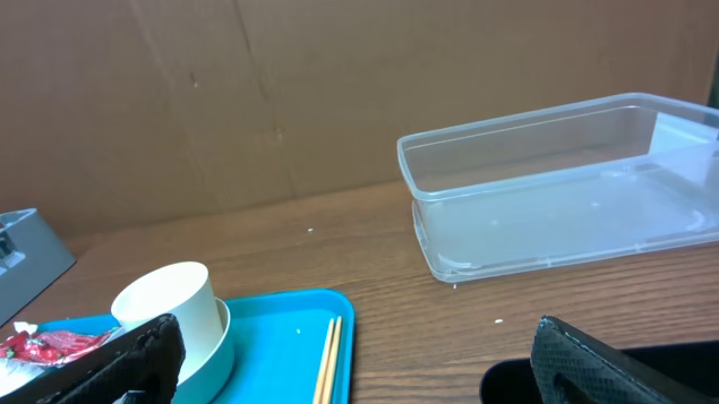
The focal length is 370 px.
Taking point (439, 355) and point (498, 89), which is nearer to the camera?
point (439, 355)

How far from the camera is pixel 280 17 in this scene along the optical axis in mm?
517

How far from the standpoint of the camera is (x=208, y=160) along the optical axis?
0.62 m

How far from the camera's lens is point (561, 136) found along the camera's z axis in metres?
0.48

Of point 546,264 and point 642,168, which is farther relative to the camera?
point 546,264

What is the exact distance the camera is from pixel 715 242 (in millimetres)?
352

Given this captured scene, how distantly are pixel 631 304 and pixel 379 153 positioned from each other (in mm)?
397

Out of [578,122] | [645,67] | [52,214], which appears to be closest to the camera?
[578,122]

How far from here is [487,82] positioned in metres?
0.55

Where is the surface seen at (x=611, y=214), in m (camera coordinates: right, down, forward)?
(0.236, 0.012, 0.342)

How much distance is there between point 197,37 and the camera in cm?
53.1

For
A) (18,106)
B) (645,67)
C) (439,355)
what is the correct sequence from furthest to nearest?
(18,106), (645,67), (439,355)

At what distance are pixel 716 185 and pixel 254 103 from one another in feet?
1.84

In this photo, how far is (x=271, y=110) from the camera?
580 millimetres

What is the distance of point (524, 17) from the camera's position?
0.51m

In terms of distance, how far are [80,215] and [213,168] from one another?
0.30m

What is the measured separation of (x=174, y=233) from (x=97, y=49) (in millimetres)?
307

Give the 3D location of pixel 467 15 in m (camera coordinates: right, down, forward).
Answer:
(0.150, -0.261, 0.511)

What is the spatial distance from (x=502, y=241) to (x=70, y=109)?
681 mm

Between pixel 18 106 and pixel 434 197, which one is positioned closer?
pixel 434 197

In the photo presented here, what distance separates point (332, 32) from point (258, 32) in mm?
107

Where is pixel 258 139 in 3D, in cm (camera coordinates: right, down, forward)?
(-16.7, -10.3, 60.5)

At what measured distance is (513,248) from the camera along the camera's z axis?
0.36 metres
